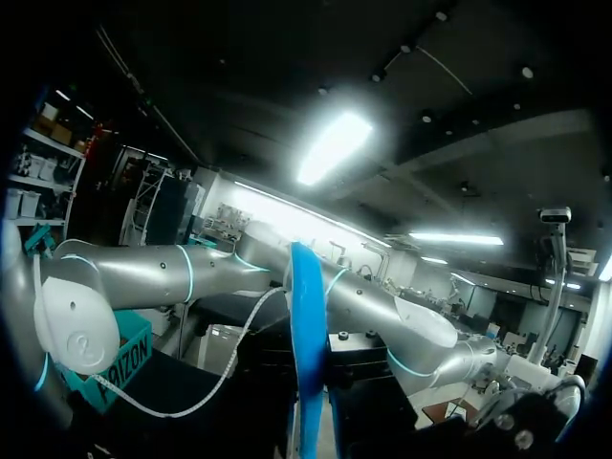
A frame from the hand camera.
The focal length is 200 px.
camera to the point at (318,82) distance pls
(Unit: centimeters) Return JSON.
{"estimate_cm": 164}

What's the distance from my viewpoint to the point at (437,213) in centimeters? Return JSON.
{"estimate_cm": 344}

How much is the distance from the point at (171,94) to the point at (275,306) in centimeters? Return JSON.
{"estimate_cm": 344}

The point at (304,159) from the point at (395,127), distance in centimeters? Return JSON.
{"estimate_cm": 211}

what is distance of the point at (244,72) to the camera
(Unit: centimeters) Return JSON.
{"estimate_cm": 160}

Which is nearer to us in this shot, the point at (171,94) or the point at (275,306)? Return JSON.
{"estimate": "point at (275,306)"}

